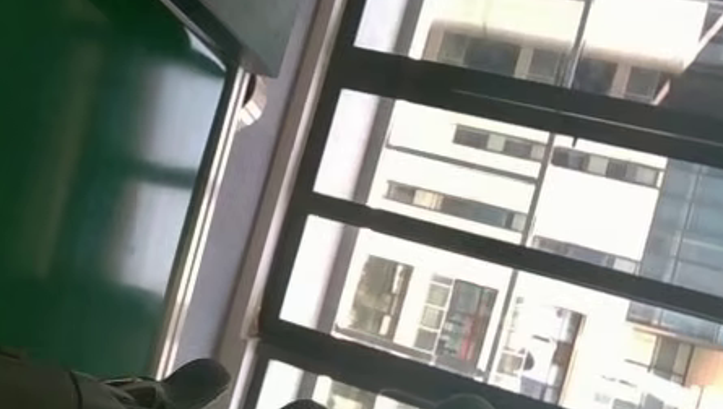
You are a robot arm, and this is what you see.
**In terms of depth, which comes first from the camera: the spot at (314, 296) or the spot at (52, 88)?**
spot at (52, 88)

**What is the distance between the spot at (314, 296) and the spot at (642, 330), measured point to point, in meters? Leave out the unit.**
1.23

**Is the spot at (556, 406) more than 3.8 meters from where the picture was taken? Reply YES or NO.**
NO

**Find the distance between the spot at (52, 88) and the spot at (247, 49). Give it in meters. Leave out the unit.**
0.25

